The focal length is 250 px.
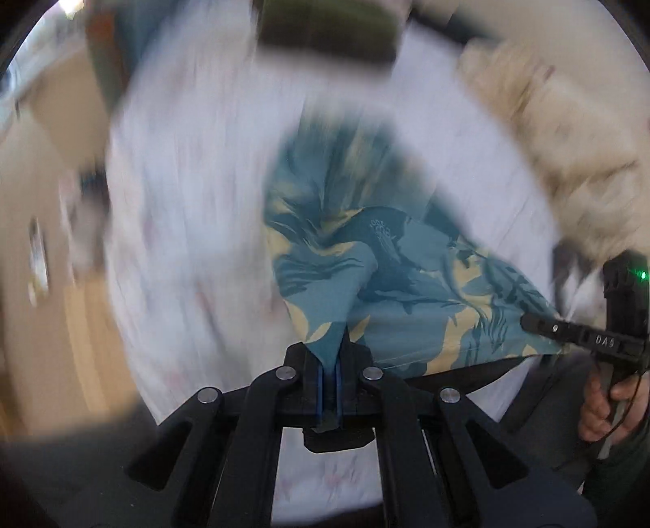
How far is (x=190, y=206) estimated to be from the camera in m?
0.191

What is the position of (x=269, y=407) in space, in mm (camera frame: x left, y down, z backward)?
(15, 40, -59)

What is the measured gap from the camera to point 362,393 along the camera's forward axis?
2.66 inches

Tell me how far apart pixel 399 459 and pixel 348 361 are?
41 millimetres

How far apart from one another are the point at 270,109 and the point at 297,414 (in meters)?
0.260

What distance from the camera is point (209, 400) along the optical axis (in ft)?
0.197

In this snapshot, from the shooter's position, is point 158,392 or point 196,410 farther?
point 158,392

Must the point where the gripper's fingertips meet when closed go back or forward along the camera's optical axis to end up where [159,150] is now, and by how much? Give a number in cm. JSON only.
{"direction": "forward", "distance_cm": 5.3}

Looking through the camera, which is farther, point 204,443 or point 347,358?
point 347,358

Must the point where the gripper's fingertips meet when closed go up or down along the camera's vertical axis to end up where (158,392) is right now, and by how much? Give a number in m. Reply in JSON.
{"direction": "down", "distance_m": 0.087}

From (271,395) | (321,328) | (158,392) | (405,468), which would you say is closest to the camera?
(405,468)

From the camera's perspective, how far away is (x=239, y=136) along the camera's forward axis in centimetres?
20.3

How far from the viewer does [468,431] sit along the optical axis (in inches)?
1.96

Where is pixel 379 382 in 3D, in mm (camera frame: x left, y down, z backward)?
(-16, 37, -69)

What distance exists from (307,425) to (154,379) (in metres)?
0.201

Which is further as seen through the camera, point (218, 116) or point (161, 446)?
point (218, 116)

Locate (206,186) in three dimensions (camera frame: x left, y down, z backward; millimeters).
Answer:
(103, -65, -194)

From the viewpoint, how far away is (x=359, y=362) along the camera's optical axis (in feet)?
0.265

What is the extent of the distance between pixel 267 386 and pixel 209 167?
0.195 meters

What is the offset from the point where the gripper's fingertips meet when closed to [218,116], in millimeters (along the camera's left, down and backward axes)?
(104, -177, -69)

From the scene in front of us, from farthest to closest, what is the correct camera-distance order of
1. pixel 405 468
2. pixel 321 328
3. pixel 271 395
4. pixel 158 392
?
pixel 158 392, pixel 321 328, pixel 271 395, pixel 405 468

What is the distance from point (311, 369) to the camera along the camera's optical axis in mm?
76

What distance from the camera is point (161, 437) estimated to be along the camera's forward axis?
0.044 metres

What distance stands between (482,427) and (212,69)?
0.366m

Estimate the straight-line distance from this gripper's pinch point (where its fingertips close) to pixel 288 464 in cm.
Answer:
17.7

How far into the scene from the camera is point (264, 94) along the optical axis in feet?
0.725
